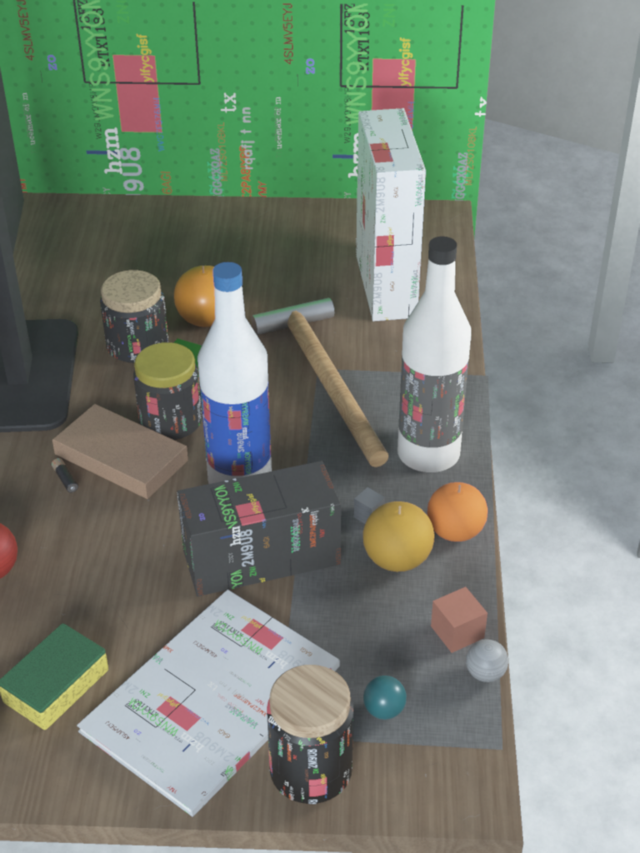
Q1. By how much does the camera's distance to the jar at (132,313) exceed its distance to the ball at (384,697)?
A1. Around 1.3ft

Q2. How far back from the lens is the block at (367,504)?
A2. Around 4.9ft

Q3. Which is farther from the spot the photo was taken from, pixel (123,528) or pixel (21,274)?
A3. Pixel (21,274)

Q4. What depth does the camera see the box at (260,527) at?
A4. Around 4.6ft

